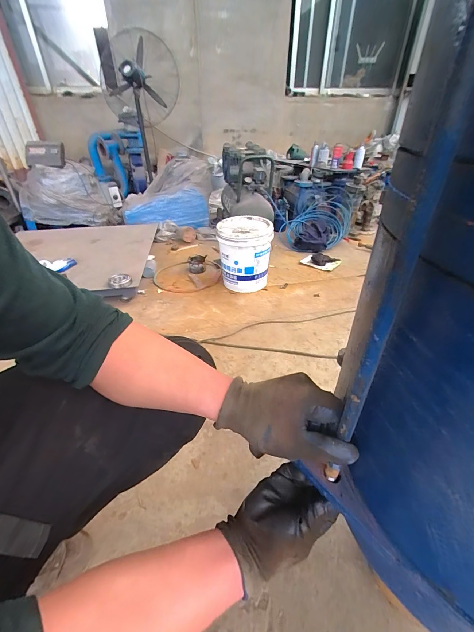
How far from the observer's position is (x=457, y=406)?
0.182 metres

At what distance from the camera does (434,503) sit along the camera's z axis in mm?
219

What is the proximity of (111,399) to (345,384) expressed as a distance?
0.307 meters

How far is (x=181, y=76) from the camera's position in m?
2.189

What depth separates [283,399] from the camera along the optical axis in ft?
0.970

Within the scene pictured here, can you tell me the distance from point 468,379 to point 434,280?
0.064 meters

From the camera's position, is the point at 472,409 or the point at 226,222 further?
the point at 226,222

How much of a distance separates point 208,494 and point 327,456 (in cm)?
49.9

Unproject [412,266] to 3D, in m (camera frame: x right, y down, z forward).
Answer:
(0.115, -0.032, 0.181)

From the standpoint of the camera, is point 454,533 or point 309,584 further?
point 309,584

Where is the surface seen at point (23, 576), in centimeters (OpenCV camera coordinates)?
(-23.7, 29.0, 30.8)

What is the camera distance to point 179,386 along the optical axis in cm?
33.0

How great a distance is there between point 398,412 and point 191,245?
184.0cm

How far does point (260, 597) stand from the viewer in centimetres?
53.0

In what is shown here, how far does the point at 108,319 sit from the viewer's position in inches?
14.26

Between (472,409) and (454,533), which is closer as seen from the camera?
(472,409)

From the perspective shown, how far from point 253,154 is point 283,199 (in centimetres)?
49.4

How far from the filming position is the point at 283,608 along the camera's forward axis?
516 millimetres

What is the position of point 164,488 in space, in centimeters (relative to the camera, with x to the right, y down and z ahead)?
(-17.9, 42.7, 68.7)

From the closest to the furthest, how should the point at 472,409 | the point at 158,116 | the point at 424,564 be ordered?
the point at 472,409
the point at 424,564
the point at 158,116

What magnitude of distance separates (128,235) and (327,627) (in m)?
1.874

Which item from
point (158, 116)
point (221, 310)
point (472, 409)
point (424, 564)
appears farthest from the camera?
point (158, 116)

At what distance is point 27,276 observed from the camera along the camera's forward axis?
0.948 ft
